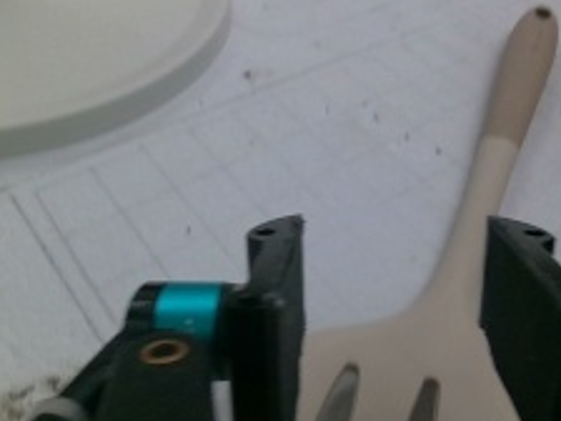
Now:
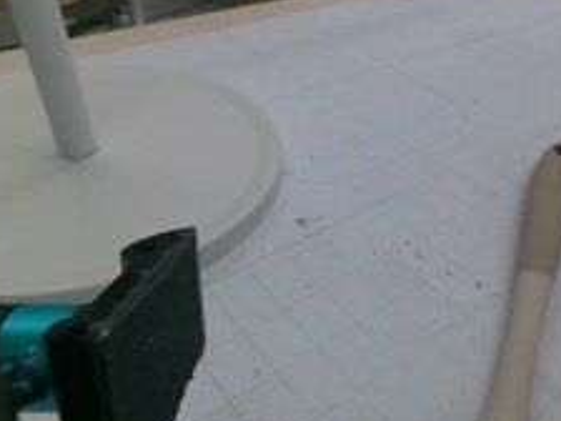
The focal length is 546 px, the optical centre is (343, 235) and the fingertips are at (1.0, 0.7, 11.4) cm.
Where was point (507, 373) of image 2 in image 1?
[460, 241]
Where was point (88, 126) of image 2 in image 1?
out of view
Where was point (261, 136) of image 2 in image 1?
out of view
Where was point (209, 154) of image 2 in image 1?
out of view
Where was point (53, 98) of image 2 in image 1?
out of view
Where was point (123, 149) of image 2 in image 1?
out of view
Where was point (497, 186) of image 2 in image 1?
[468, 50]
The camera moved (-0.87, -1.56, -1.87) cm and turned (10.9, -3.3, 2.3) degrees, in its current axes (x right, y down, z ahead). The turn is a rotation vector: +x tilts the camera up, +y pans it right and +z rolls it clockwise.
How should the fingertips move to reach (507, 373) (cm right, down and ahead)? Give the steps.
Same point in image 1: (460, 241)
Lens distortion: small
With the camera's turn undone = (460, 241) rotated by (-10.9, 3.3, -2.3) degrees = (498, 342)
Disparity in y = 342 - 373 = -31 px
Pixels from centre = 342 - 235 = 107 px
Depth = (focal length * move down - pixels from centre * move ahead) / disparity = (546 * (-1.56) - 107 * (-1.87)) / (-31) = (-851.76 - (-200.09)) / (-31) = -651.67 / (-31) = 21.0 cm
Right of the camera = (x - centre x) * depth / focal length = (507 - 343) * 21.0 / 546 = 6.3 cm
Down from the camera = (y - centre y) * depth / focal length = (373 - 235) * 21.0 / 546 = 5.3 cm
From the fingertips = (right, down, depth) - fingertips = (6.3, 5.3, 21.0) - (1.0, 0.7, 11.4) = (5.3, 4.6, 9.6) cm
Between the fingers? no
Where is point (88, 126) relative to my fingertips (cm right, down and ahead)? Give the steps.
Same point in image 1: out of view, so can't triangulate
Depth: about 27.5 cm
Right of the camera = (x - centre x) * depth / focal length = (88 - 343) * 27.5 / 546 = -12.8 cm
Down from the camera = (y - centre y) * depth / focal length = (126 - 235) * 27.5 / 546 = -5.5 cm
From the fingertips = (right, down, depth) - fingertips = (-12.8, -5.5, 27.5) - (1.0, 0.7, 11.4) = (-13.8, -6.2, 16.1) cm
Between the fingers? no
